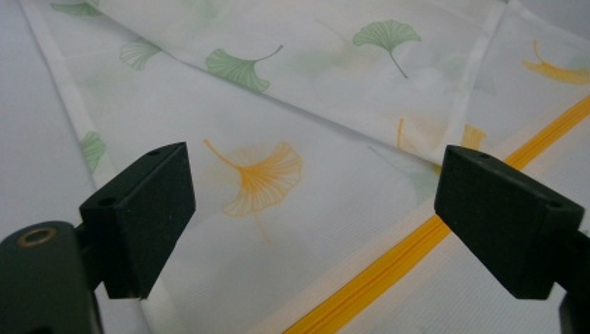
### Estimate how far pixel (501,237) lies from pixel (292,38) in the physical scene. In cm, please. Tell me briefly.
The distance of pixel (292,38) from pixel (501,237) is about 21.7 centimeters.

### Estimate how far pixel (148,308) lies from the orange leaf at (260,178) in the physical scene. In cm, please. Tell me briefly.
The distance of the orange leaf at (260,178) from pixel (148,308) is about 8.0 centimeters.

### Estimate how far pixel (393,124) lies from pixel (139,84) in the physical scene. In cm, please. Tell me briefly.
The distance of pixel (139,84) from pixel (393,124) is about 17.2 centimeters.

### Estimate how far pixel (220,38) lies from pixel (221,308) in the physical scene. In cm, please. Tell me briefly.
The distance of pixel (221,308) from pixel (220,38) is about 19.9 centimeters.

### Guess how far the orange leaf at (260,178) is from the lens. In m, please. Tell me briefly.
The distance from the camera to the orange leaf at (260,178) is 0.168 meters.

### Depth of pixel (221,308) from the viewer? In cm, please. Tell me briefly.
The camera sees pixel (221,308) at a depth of 12.8 centimeters.

